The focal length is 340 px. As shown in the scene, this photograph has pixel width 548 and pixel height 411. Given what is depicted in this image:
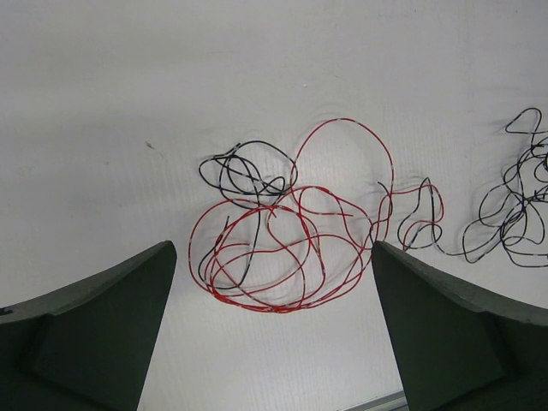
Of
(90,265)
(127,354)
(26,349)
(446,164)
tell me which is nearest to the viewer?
(26,349)

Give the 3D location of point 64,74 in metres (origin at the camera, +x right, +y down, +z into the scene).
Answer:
(-0.141, -0.100, 0.237)

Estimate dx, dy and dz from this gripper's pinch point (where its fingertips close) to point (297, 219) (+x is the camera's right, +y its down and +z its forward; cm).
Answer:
(3.0, -1.3, 13.9)

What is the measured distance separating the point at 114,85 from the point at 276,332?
0.785 feet

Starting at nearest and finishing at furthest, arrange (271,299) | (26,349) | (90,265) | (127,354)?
(26,349)
(127,354)
(90,265)
(271,299)

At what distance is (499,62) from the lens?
31.5cm

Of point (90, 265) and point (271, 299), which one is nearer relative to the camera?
point (90, 265)

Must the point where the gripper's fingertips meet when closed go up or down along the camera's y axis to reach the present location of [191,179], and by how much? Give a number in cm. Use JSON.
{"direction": "up", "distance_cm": 4.5}

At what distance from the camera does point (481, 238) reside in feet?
1.103

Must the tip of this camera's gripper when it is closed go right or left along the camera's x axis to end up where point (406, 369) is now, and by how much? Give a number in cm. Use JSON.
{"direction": "right", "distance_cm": 5.0}

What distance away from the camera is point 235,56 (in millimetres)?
260

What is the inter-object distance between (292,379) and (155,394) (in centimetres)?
12.0

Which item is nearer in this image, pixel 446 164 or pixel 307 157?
pixel 307 157

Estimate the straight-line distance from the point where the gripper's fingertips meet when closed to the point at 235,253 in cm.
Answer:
13.4

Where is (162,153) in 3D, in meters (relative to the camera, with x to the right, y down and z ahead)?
(-0.079, -0.047, 0.258)

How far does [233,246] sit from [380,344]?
17.9cm

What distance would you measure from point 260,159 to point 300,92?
0.065m

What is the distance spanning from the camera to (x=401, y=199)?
12.17 inches

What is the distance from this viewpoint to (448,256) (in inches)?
12.96

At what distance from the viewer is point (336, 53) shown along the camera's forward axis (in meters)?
0.278

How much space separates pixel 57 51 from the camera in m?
0.234

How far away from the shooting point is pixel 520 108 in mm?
327

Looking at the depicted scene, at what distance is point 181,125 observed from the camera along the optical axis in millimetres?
258

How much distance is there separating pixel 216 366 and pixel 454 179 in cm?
28.3

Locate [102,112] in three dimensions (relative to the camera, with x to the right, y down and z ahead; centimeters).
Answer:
(-11.9, -7.5, 24.5)

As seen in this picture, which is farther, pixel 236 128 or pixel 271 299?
pixel 271 299

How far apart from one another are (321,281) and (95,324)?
0.237 metres
